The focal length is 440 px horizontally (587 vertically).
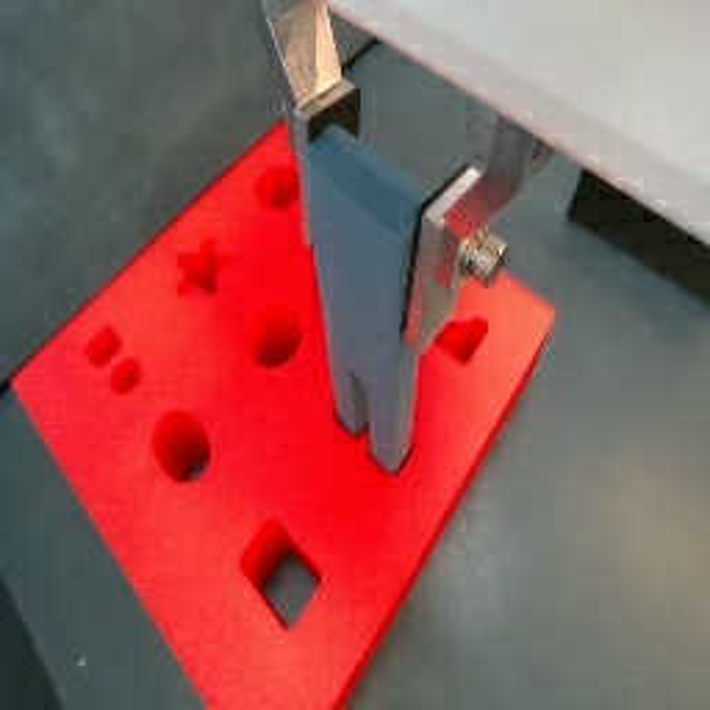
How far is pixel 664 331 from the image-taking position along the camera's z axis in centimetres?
29.9

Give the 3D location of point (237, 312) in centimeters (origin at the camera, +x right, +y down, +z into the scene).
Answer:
(-6.7, -2.1, 26.6)

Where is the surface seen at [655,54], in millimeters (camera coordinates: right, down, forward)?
(42, -31, 59)

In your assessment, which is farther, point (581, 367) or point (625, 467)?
point (581, 367)

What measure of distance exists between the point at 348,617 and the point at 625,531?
0.168 m

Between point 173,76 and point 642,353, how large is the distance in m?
0.393

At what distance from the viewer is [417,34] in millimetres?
78

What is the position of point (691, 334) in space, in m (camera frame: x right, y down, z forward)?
(0.238, -0.012, 0.297)

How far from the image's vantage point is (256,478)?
22.1 centimetres

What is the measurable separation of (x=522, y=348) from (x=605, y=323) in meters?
0.106

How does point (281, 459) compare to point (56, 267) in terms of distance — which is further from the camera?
point (56, 267)

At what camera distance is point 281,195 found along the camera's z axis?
12.87 inches

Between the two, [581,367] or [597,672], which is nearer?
[597,672]

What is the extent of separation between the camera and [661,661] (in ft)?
0.719

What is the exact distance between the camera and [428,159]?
386 millimetres

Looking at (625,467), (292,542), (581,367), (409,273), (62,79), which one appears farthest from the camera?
(62,79)

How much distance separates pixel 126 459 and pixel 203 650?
0.289 feet

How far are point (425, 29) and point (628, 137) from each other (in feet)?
0.118

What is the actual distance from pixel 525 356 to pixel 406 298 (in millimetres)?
139

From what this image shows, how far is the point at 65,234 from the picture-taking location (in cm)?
32.4

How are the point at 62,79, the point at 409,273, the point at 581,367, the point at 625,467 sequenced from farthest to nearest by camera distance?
the point at 62,79 → the point at 581,367 → the point at 625,467 → the point at 409,273

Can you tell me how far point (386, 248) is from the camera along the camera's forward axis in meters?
0.117

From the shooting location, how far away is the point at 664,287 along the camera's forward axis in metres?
0.315
